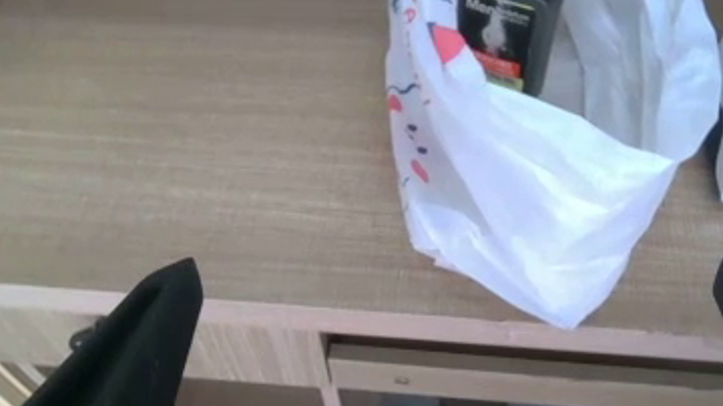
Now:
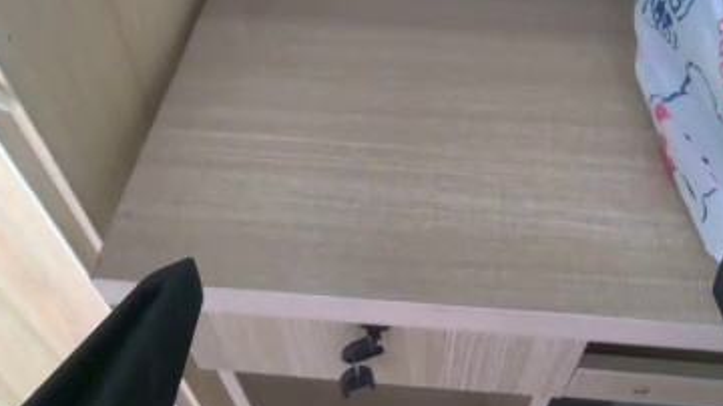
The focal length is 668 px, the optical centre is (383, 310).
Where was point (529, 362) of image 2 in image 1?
[277, 353]
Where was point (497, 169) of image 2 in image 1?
[233, 162]
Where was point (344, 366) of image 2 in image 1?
hidden
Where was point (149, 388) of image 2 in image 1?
on the gripper
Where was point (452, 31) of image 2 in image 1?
[232, 27]
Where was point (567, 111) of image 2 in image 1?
[320, 104]
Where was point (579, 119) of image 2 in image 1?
[330, 112]
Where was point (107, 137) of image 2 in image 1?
out of view
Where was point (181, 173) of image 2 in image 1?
out of view
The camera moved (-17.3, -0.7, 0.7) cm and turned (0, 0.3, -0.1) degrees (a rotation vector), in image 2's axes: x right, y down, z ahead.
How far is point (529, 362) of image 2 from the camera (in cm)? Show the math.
In image 1: (277, 353)
Lens distortion: small
Corrected for the turn = (277, 353) rotated by (0, -0.3, 0.1) degrees = (273, 353)
Shift in x = 273 - 529 = -256 px
Pixels from centre = 273 - 383 = -110 px
Depth = (focal length × move right - pixels from centre × move ahead) / shift = (668 × (-17.3) - (-110) × 0.7) / (-256) = (-11556.4 - (-77)) / (-256) = -11479.4 / (-256) = 44.8 cm
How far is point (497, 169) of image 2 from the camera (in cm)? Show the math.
In image 1: (233, 162)
Lens distortion: small
Corrected for the turn = (233, 162) rotated by (0, -0.3, 0.1) degrees = (230, 162)
Shift in x = 230 - 497 = -267 px
Pixels from centre = 230 - 383 = -153 px
Depth = (focal length × move right - pixels from centre × move ahead) / shift = (668 × (-17.3) - (-153) × 0.7) / (-267) = (-11556.4 - (-107.1)) / (-267) = -11449.3 / (-267) = 42.9 cm
